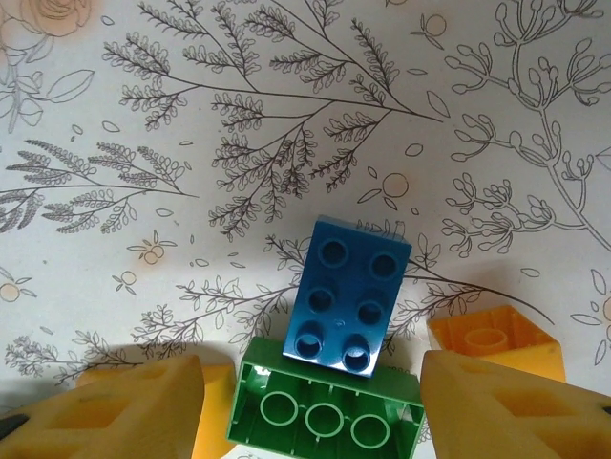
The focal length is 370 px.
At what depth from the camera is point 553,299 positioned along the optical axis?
0.446 feet

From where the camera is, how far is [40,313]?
5.97 inches

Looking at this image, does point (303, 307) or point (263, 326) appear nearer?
point (303, 307)

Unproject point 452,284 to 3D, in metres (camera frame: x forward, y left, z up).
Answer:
(0.138, -0.054, -0.020)

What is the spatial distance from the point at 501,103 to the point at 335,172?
0.062m

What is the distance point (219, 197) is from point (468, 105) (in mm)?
94

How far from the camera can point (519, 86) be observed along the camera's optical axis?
0.126m

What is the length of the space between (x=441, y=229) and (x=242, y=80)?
0.292 ft

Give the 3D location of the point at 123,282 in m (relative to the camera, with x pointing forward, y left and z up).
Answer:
(0.147, 0.073, -0.021)

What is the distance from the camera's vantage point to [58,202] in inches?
5.66

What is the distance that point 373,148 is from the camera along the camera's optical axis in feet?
0.435

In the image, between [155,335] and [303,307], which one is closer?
[303,307]

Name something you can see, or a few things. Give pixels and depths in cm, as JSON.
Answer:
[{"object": "blue six-stud lego", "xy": [348, 303], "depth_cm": 12.1}, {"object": "upturned green lego", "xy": [326, 419], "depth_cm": 12.9}]

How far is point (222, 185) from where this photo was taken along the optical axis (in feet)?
0.454

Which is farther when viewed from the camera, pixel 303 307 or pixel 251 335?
pixel 251 335

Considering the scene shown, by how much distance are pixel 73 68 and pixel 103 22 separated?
0.020 metres

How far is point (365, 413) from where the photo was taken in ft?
0.410

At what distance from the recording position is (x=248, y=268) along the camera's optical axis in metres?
0.142
